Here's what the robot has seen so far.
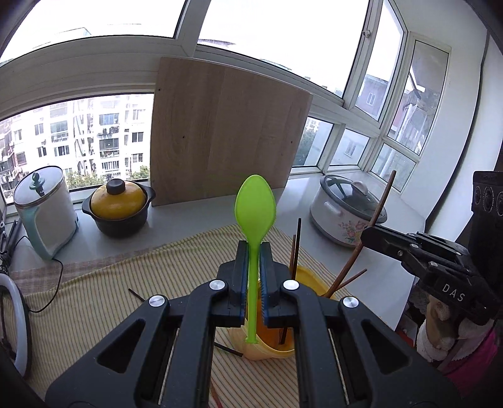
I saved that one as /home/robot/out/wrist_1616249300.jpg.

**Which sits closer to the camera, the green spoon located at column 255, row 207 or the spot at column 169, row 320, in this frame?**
spot at column 169, row 320

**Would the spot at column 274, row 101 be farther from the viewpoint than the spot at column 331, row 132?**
no

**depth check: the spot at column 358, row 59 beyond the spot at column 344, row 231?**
yes

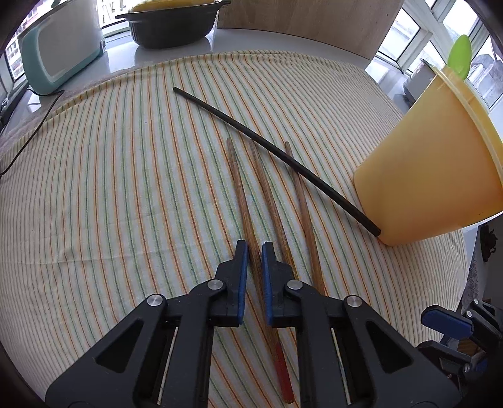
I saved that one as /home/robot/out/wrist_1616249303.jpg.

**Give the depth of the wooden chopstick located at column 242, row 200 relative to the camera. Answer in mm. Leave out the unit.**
137

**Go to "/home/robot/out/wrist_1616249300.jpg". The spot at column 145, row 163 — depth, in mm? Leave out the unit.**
537

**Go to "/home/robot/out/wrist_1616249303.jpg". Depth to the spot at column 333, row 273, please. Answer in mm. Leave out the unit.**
131

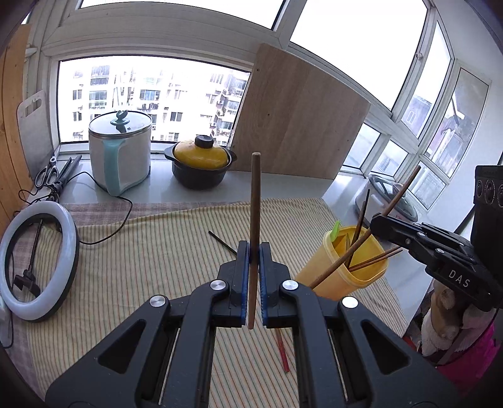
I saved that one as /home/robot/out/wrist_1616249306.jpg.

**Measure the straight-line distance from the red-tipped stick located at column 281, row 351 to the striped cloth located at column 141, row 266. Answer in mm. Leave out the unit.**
280

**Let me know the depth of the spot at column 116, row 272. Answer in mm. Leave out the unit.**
253

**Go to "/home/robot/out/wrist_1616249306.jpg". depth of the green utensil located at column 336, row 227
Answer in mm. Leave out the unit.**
284

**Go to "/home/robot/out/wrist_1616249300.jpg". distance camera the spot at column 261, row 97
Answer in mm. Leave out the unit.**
530

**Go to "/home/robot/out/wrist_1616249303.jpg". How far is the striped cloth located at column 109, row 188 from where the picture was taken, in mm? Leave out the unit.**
119

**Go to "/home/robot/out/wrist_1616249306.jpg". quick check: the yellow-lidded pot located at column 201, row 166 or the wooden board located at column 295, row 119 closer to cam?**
yellow-lidded pot

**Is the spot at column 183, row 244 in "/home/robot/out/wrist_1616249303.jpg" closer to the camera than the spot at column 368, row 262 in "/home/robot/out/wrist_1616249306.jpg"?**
yes

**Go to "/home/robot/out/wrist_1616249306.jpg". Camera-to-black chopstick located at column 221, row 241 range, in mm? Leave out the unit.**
387

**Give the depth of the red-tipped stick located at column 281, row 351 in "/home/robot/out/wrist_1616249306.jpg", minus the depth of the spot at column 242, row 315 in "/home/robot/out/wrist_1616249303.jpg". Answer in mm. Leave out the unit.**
176

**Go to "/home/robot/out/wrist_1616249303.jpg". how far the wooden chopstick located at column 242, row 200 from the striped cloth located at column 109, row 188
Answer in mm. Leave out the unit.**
104

